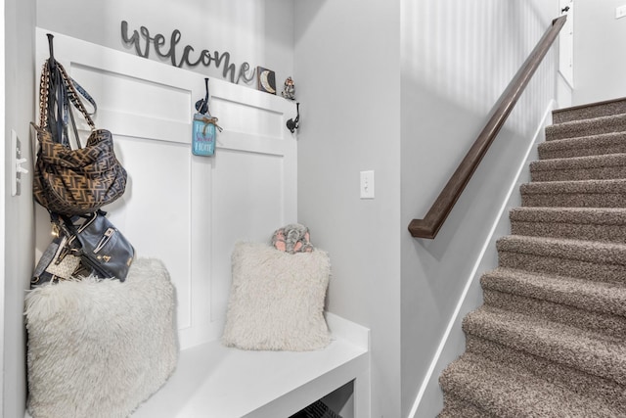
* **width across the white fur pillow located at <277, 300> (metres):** 0.409
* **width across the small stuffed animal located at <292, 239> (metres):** 0.171
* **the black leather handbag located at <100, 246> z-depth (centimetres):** 121.1
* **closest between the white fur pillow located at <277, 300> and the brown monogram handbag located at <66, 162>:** brown monogram handbag
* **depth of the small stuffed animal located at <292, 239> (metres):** 1.654
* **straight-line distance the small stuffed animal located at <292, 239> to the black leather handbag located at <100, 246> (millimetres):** 758
